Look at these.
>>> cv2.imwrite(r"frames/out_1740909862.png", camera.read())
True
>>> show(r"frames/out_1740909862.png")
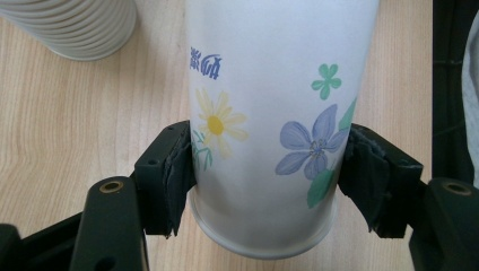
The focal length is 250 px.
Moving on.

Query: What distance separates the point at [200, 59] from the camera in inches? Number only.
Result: 2.7
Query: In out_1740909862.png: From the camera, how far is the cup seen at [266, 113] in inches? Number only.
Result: 2.6
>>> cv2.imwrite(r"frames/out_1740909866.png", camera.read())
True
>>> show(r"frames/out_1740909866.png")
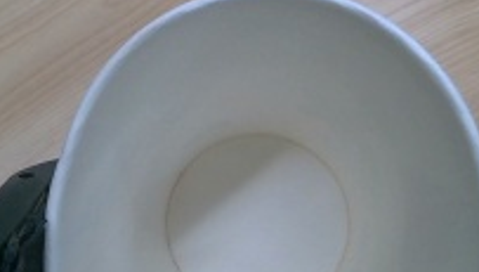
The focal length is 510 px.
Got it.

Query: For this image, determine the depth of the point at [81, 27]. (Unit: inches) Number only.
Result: 8.1
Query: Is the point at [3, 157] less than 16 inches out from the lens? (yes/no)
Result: Yes
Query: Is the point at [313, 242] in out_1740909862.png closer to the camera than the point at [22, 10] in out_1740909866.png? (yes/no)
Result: Yes
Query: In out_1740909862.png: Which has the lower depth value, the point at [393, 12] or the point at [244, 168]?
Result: point at [244, 168]
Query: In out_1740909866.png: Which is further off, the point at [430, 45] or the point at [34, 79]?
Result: point at [430, 45]
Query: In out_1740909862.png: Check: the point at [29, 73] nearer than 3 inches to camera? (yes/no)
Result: No
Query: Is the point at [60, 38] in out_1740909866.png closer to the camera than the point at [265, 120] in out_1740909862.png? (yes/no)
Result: No
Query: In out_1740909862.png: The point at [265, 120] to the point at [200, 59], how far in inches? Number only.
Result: 1.0
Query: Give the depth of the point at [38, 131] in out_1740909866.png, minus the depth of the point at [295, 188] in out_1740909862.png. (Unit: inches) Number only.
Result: 4.3
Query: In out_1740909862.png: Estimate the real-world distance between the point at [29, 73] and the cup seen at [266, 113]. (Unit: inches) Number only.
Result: 7.6
